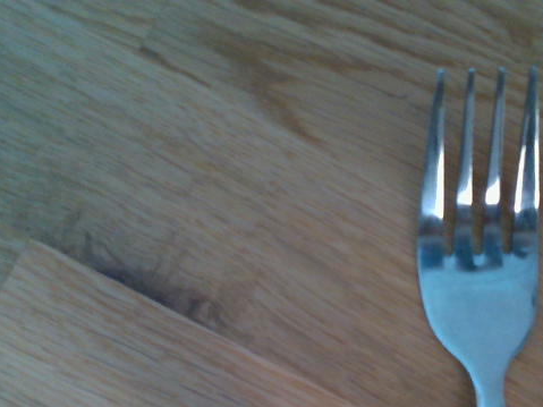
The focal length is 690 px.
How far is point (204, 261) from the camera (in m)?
0.16
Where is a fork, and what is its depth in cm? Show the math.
Location: (480, 295)
Opposite edges: (424, 304), (535, 306)
Size in pixels = √((535 − 424)² + (306 − 304)²) = 111 px
Real size ≈ 2.5 cm
Distance = focal length × real size ÷ size in pixels = 690 × 2.5 ÷ 111 = 15.5 cm
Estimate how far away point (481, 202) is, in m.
0.16
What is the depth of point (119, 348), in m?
0.16
